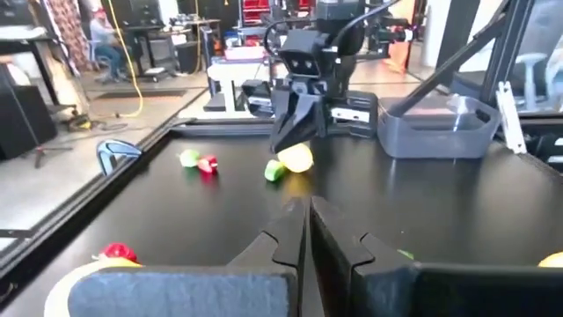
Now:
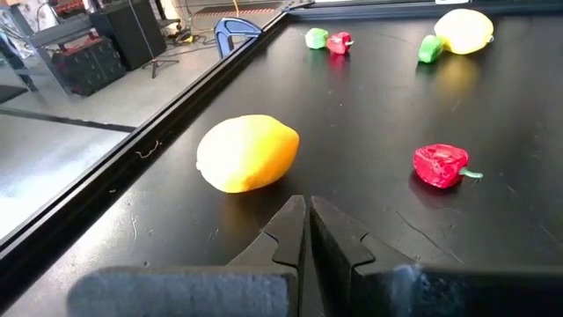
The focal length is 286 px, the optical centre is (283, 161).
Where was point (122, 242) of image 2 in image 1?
out of view
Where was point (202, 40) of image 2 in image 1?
[102, 126]
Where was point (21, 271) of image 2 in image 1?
out of view
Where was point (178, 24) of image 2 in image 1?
[73, 109]
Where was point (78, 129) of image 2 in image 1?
out of view
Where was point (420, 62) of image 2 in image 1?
[267, 180]
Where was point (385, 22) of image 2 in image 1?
[250, 139]
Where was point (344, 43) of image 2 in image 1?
[210, 165]
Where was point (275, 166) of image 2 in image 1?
hidden
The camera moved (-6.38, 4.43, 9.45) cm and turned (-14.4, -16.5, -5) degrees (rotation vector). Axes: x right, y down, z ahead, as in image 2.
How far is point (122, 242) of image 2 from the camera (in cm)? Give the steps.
In image 1: out of view, so can't triangulate
Estimated depth ≈ 21.2 cm
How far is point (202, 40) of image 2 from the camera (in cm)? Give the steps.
In image 1: (102, 126)
Lens distortion: small
With the camera's turn undone = (102, 126) rotated by (14.4, 16.5, 5) degrees = (201, 47)
Shift in y = 47 - 40 = 7 px, too small to triangulate
Estimated depth ≈ 342.7 cm
